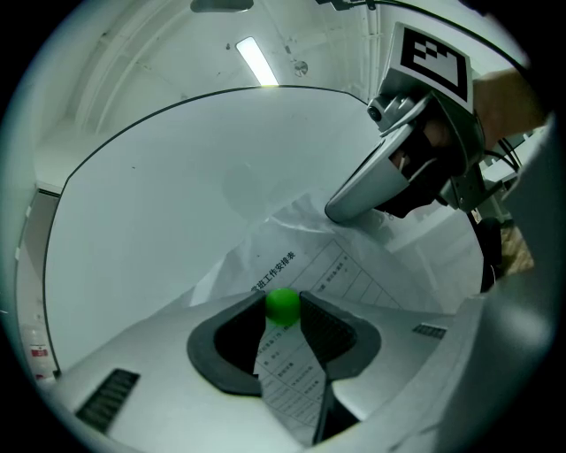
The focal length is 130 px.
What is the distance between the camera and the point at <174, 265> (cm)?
It's 9.9 cm away.
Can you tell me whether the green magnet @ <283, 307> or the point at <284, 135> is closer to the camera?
The green magnet @ <283, 307> is closer.
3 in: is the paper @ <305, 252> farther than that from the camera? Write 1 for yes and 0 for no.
1
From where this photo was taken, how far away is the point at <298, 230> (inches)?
Roughly 4.9 in.
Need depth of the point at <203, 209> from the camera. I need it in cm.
About 12.5 cm from the camera.
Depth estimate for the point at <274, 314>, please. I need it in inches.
Estimated at 3.8 in.
